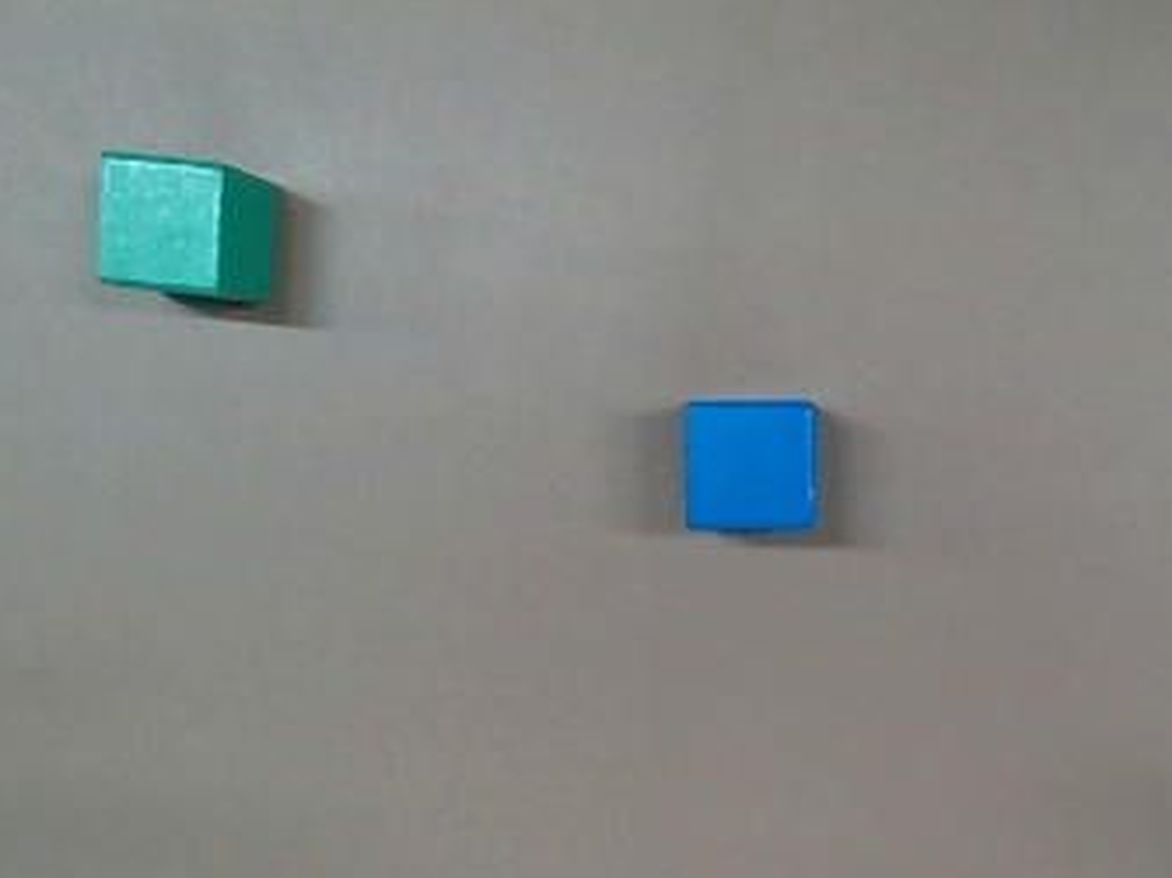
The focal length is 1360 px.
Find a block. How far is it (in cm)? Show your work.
Position in the image: (187, 229)
Edges: (180, 297), (195, 161)
Size in the image = √((195 − 180)² + (297 − 161)²) = 137 px
Actual size ≈ 5.2 cm
Depth = focal length × actual size / size in the image = 1360 × 5.2 / 137 = 51.6 cm
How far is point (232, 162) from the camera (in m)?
0.56
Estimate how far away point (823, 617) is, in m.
0.58
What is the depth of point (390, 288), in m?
0.56
